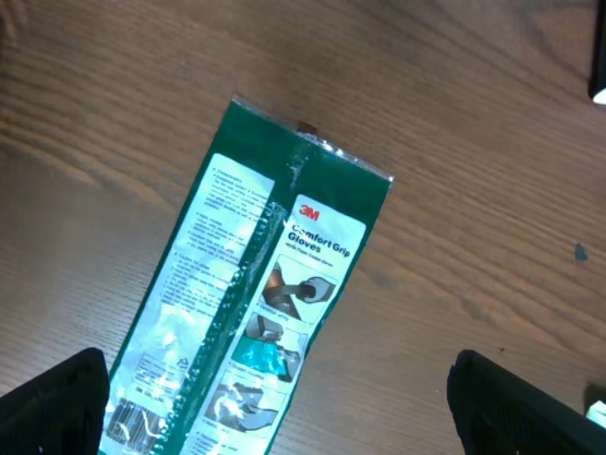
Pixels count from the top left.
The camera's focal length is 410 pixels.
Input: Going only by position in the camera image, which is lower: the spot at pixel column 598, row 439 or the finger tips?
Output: the spot at pixel column 598, row 439
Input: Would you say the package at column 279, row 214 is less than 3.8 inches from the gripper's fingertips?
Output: no
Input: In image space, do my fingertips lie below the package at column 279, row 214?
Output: yes
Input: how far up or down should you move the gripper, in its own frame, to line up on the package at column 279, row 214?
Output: 2.1 inches down
